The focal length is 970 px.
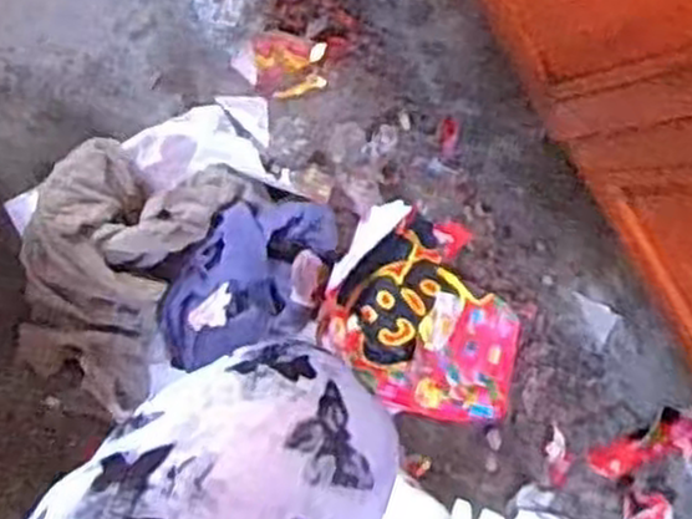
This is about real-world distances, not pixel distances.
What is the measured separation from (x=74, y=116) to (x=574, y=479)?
1.781 ft

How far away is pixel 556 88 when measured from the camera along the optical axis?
64.8cm

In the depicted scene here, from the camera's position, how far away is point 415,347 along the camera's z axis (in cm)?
85.9

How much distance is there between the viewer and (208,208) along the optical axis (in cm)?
77.3

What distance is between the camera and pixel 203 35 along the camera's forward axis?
821mm

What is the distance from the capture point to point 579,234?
905 millimetres

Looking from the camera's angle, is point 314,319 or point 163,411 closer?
point 163,411

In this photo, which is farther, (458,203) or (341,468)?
(458,203)

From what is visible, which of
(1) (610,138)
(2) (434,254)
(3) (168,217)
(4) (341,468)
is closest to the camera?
(4) (341,468)

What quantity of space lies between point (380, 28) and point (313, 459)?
499mm

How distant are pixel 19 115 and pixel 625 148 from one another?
0.473 meters

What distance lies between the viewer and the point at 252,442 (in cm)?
45.5

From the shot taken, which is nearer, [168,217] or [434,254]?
[168,217]

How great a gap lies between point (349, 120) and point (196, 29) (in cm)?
15.5

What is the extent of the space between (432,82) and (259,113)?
158mm

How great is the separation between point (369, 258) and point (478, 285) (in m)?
0.117

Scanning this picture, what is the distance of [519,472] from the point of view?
892 mm

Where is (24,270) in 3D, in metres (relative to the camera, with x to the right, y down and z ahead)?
(-0.265, 0.010, 0.771)

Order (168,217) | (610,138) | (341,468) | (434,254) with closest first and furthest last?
(341,468)
(610,138)
(168,217)
(434,254)

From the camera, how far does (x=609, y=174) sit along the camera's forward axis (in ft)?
2.193

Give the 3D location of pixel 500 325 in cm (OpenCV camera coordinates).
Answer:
(13.2, 5.6, 87.5)

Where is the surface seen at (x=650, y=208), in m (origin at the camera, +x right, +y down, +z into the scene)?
(0.192, -0.034, 0.653)

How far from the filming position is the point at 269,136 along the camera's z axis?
828 mm
